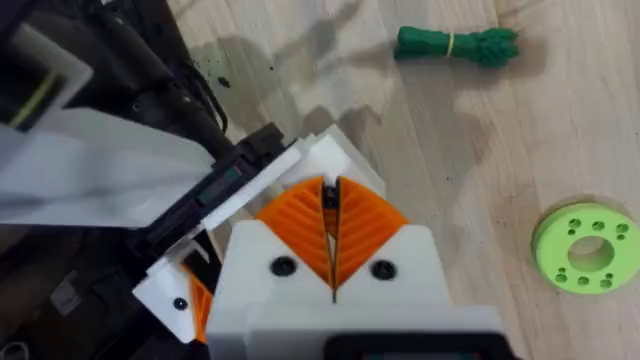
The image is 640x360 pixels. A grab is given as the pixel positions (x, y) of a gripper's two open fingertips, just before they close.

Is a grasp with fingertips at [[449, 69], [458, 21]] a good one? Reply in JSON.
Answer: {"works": true}

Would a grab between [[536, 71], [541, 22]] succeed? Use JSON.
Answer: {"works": false, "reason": "misses"}

